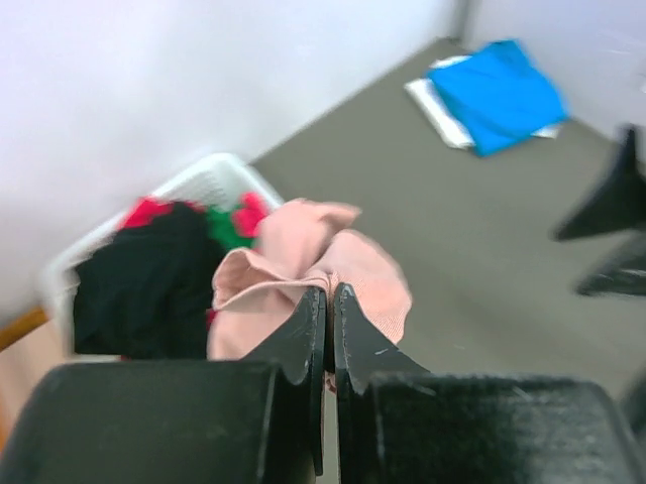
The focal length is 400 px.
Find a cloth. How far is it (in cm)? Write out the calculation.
Location: (492, 91)
Edges: (453, 116), (540, 73)
Apparent size = sqrt((540 - 453)**2 + (116 - 73)**2) = 97 px
Actual size ~ 19.3 cm
Distance from the camera = focal length * actual size / apparent size = 400 * 19.3 / 97 = 79.6 cm
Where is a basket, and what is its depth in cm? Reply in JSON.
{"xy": [216, 182], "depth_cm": 68.5}
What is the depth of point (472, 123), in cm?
73.5
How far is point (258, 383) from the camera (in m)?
0.04
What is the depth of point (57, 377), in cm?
3.4
